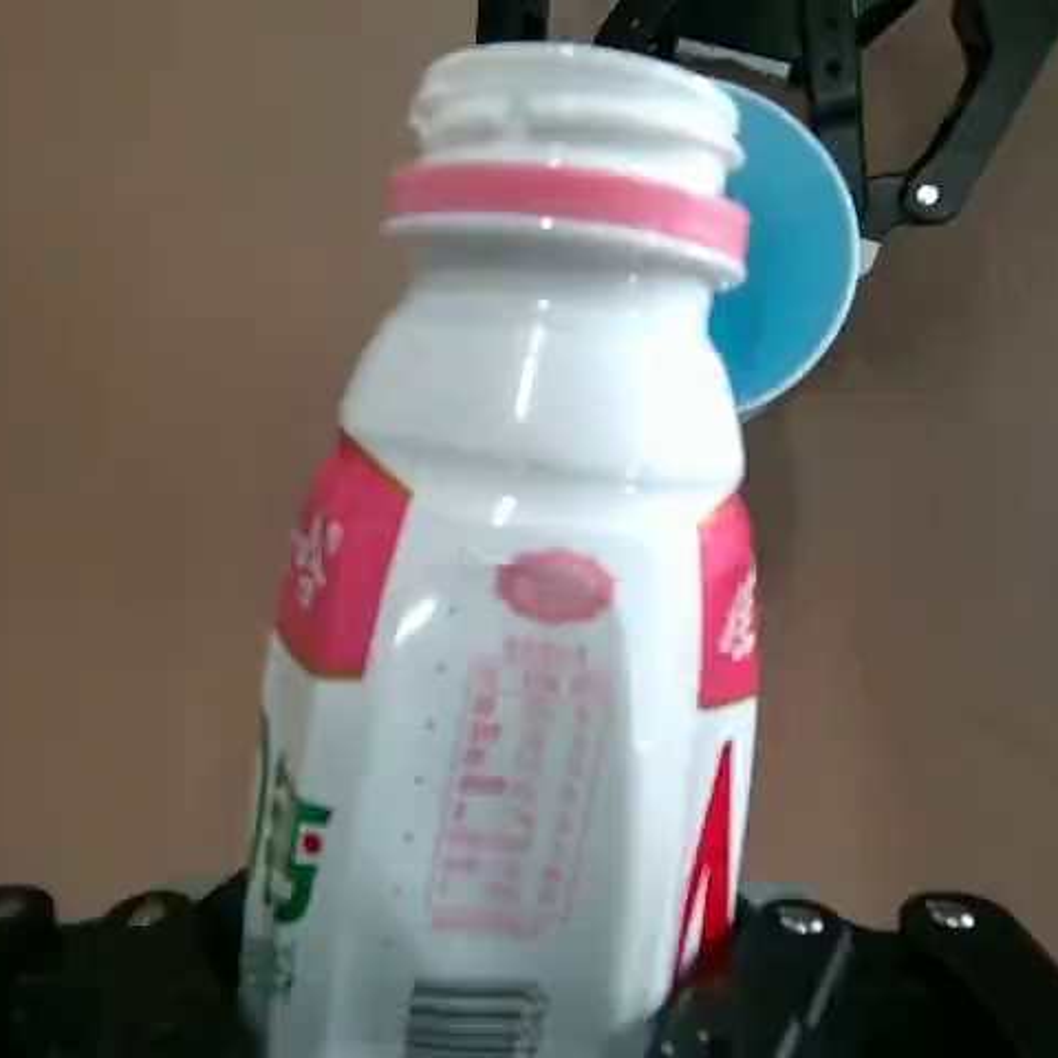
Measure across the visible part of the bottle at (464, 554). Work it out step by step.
True size ~ 5.1 cm
Edge pixels: (295, 540), (754, 578)
Size in the image = sqrt((754 - 295)**2 + (578 - 540)**2) = 461 px
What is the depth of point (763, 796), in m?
0.233
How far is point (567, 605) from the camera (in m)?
0.085
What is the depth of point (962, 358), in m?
0.254
